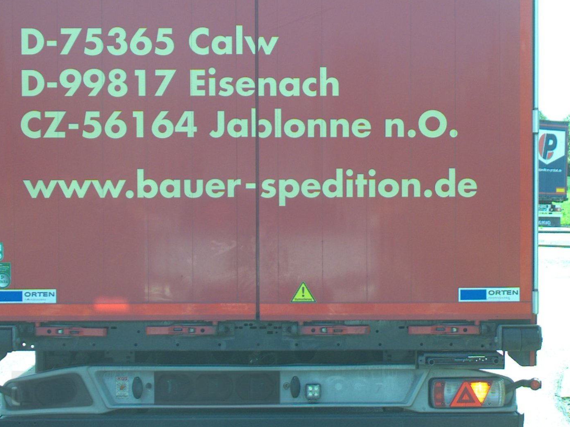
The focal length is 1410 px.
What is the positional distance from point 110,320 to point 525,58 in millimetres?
2169

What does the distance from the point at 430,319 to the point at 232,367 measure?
2596 millimetres

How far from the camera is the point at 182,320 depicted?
6.29 m

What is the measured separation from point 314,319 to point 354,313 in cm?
18

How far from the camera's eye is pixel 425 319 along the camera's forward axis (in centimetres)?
629

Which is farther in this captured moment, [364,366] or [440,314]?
[364,366]

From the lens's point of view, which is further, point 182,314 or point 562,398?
point 562,398

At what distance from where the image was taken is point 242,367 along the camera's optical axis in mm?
8512

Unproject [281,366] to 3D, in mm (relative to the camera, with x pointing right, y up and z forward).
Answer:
(-22, -925, 8529)

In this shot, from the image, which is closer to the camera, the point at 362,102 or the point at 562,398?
the point at 362,102

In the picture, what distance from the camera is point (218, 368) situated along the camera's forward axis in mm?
8477

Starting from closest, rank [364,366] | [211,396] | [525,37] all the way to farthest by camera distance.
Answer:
[525,37], [211,396], [364,366]

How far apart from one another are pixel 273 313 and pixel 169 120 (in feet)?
3.26

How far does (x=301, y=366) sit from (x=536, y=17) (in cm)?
306

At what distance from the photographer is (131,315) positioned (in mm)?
6288

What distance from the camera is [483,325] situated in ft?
20.9

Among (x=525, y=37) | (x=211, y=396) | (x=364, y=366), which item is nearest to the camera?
(x=525, y=37)

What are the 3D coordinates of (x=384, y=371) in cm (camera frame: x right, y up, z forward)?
(60, -94, 845)

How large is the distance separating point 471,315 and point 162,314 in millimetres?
1386

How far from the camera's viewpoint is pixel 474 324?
630 centimetres

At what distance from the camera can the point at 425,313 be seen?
20.6ft

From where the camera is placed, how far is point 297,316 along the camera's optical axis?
631cm

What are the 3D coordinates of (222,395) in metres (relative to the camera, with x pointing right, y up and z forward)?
(-0.29, -0.84, 6.51)
